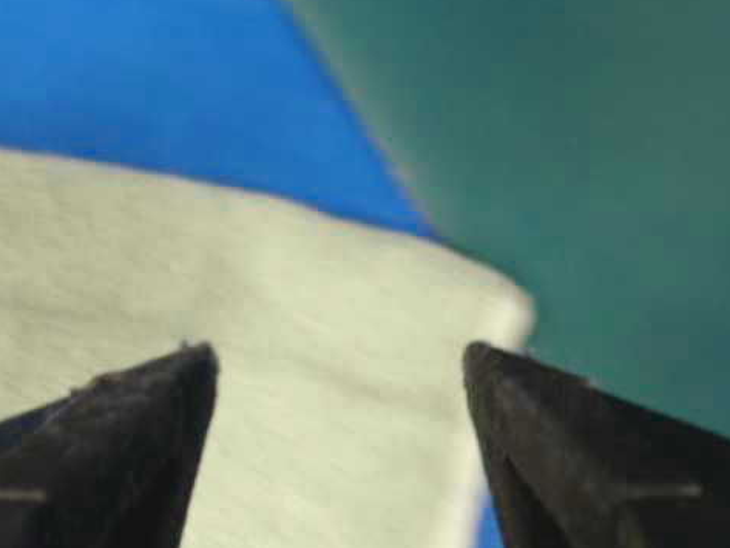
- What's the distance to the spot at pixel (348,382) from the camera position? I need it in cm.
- approx. 27.9 cm
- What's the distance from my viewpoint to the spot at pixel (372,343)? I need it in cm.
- approx. 28.1 cm
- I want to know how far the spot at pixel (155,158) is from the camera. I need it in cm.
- approx. 29.3 cm
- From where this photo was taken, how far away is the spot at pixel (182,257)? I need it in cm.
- approx. 28.3 cm
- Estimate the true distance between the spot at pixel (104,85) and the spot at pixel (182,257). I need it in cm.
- approx. 5.5 cm
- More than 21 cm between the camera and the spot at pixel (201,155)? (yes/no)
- yes
